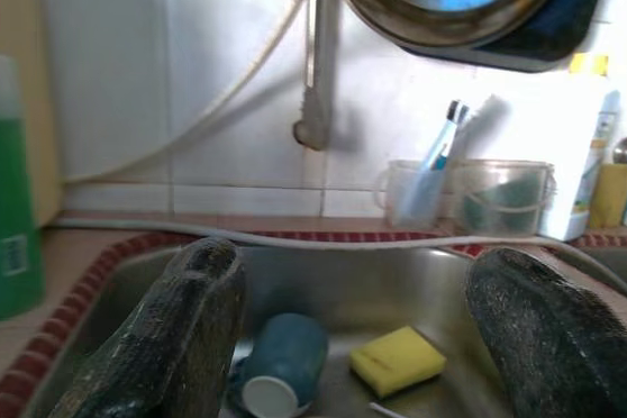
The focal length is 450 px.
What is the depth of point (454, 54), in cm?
54.4
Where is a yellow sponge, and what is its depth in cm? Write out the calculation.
Pixel: (397, 359)
Edges: (385, 334), (408, 387)
Size in the image = sqrt((408 - 385)**2 + (387 - 334)**2) = 58 px
Physical size ~ 7.0 cm
Distance = focal length * physical size / size in the image = 450 * 7.0 / 58 = 54.3 cm
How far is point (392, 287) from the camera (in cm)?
53.9
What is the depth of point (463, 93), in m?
0.577
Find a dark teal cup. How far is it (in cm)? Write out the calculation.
Pixel: (280, 364)
Edges: (252, 415), (315, 319)
Size in the image = sqrt((315 - 252)**2 + (415 - 319)**2) = 115 px
Physical size ~ 11.5 cm
Distance = focal length * physical size / size in the image = 450 * 11.5 / 115 = 45.0 cm
